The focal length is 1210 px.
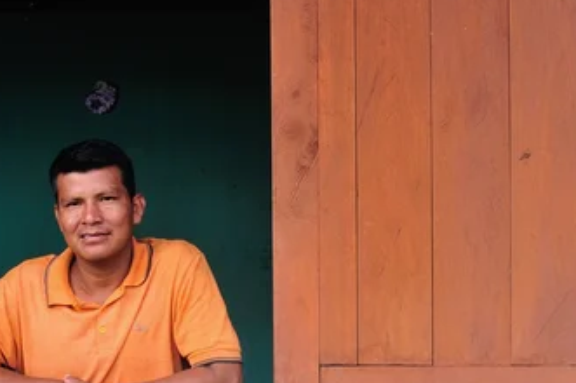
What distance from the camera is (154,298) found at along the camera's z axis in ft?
11.8

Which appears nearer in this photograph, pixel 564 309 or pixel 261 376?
pixel 564 309

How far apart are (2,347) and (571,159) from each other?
5.75ft

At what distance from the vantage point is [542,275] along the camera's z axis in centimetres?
349

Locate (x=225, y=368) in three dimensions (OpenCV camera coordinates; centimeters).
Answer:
(-18, 50, 344)

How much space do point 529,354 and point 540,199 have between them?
0.44 meters

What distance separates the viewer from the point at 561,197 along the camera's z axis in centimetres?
349

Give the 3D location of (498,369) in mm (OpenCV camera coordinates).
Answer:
(603, 512, 3506)

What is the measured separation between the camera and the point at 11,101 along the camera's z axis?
5925 millimetres

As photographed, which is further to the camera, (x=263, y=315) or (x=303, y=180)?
(x=263, y=315)

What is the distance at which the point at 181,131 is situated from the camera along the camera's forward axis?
5917mm

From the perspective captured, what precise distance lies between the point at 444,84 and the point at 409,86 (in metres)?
0.10

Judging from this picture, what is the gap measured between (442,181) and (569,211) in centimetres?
37

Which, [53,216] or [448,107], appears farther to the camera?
[53,216]

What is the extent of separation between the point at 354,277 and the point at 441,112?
0.54 meters

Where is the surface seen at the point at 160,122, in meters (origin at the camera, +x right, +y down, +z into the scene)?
(-0.62, -0.34, 5.90)

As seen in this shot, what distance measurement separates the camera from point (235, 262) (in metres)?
5.93

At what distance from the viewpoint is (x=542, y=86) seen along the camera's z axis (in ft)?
11.4

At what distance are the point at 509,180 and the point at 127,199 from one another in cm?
113

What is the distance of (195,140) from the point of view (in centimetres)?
593

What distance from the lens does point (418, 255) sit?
3.50 metres
